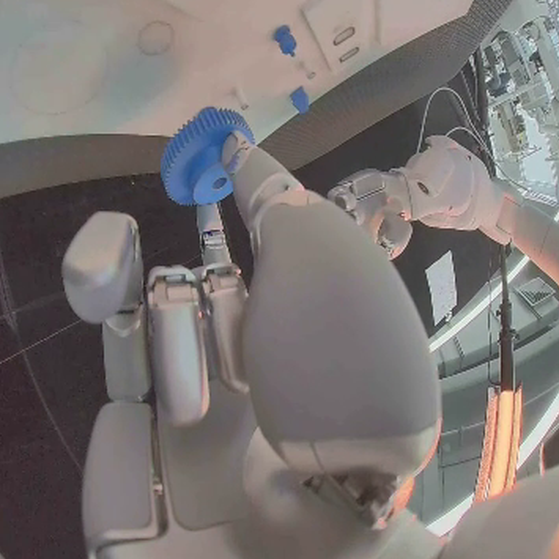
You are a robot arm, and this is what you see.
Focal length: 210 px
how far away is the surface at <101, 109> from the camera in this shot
10.0 centimeters
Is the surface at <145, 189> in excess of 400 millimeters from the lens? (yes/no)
yes
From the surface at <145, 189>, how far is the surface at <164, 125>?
59.3 centimeters
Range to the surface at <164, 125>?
16.5 centimeters
